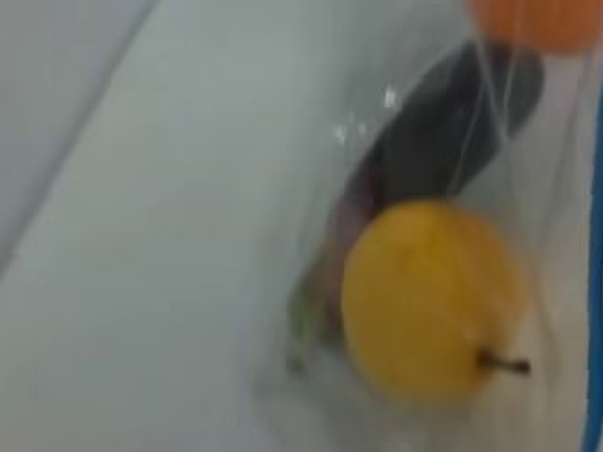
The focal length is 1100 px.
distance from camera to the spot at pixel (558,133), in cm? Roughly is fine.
Close to 49 cm.
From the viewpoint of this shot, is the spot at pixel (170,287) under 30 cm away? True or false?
False.
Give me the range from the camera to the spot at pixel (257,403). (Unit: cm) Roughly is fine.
Depth: 50 cm.
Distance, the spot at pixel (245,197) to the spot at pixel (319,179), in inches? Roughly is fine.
My estimate is 2 in.
